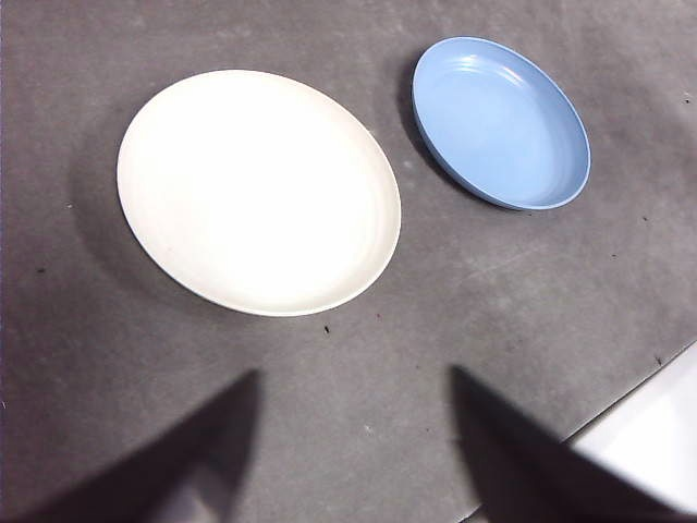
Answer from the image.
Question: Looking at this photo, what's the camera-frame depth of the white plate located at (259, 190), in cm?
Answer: 37.4 centimeters

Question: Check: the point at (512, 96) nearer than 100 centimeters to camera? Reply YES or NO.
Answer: YES

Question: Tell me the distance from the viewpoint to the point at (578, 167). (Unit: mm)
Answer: 497 millimeters

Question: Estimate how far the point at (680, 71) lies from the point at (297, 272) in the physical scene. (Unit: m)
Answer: 0.672 meters

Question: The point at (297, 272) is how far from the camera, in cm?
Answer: 35.5 centimeters

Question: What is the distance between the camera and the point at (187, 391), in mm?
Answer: 304 millimeters

